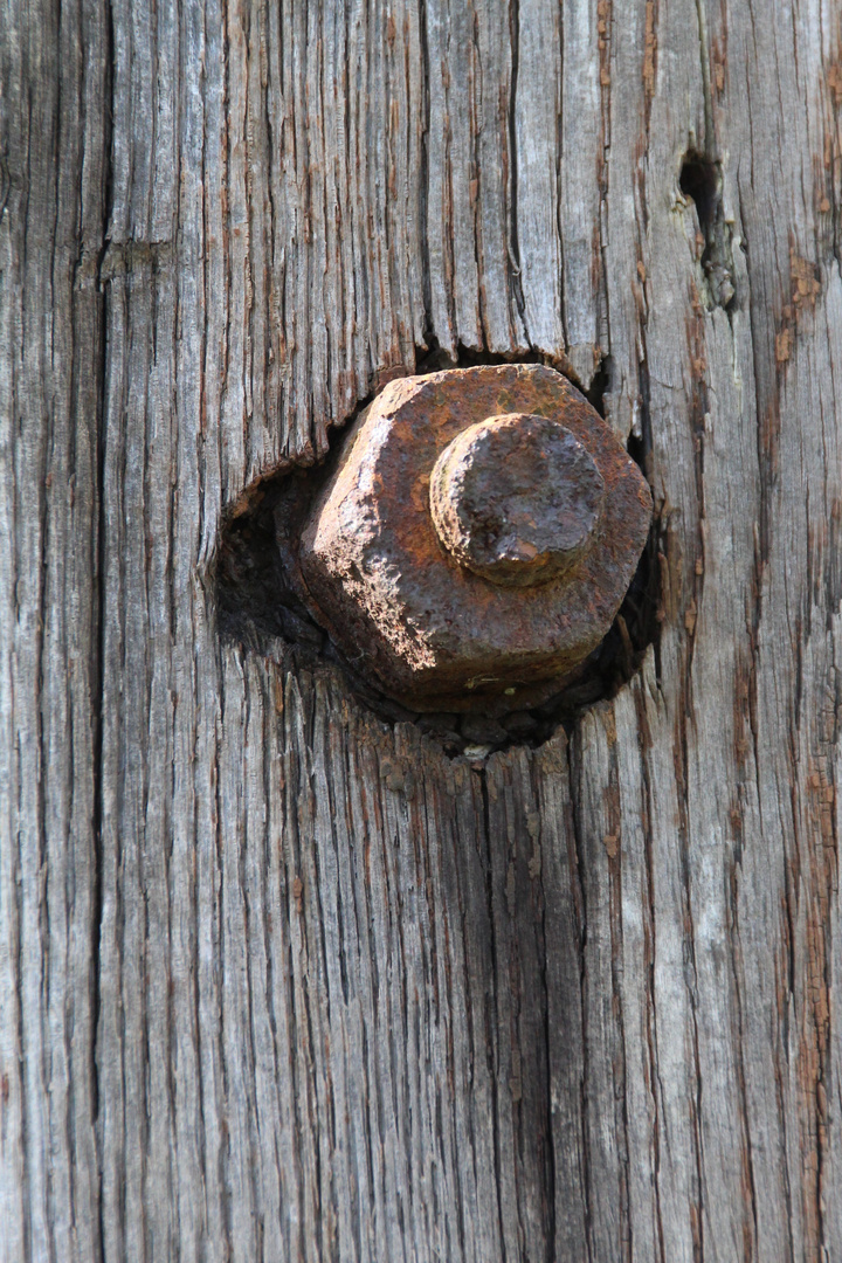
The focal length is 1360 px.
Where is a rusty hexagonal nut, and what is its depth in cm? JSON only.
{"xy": [474, 537], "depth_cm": 14.3}
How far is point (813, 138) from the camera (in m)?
0.170
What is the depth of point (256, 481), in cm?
15.7
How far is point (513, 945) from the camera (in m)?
0.154
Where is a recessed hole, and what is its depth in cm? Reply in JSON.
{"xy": [306, 643], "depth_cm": 16.0}
